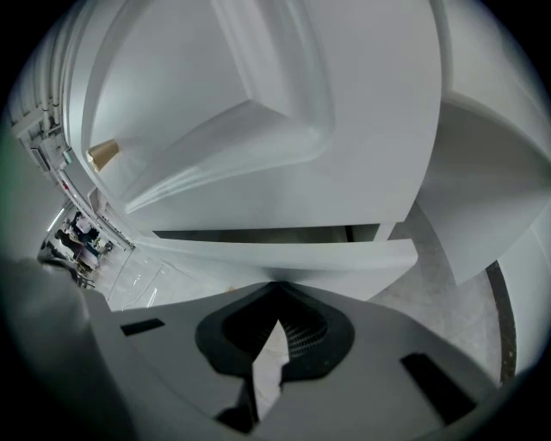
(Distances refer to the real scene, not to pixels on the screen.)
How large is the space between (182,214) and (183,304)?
9.3 cm

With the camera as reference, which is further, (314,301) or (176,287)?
(176,287)

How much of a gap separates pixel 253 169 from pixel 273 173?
0.012 meters

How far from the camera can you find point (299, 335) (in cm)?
7.5

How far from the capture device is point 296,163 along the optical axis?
66 millimetres

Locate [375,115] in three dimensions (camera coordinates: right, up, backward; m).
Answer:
(0.042, 0.046, -0.040)

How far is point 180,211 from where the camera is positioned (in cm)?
11.5

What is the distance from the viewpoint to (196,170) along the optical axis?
3.28 inches

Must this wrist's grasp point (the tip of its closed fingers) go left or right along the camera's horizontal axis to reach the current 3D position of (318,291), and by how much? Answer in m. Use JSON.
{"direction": "right", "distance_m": 0.035}

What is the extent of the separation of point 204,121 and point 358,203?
104mm

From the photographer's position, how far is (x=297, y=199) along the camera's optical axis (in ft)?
0.277

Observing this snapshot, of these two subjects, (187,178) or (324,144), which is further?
(187,178)

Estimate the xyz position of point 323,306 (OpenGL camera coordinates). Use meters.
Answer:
(0.026, -0.050, -0.067)

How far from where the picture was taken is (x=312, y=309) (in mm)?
66

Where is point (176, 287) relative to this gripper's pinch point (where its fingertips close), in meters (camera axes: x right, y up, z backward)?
(-0.707, -0.406, -0.601)

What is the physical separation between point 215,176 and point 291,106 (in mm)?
65

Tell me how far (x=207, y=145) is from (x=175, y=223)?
11.1 centimetres

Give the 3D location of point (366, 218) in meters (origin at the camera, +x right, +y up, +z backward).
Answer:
(0.062, 0.002, -0.082)

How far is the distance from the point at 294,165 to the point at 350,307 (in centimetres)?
8.6

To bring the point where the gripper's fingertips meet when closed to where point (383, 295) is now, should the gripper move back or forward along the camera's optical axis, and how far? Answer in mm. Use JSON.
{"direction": "forward", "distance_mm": 319}

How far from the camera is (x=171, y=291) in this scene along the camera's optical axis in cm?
69.1

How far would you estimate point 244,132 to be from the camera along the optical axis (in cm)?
6.1

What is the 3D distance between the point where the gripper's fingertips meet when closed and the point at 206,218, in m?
0.084

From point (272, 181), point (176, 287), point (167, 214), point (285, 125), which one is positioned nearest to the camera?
point (285, 125)

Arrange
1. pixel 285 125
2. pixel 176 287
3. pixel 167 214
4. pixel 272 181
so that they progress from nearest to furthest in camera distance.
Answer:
1. pixel 285 125
2. pixel 272 181
3. pixel 167 214
4. pixel 176 287

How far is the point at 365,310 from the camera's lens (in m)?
0.056

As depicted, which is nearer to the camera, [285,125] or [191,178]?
[285,125]
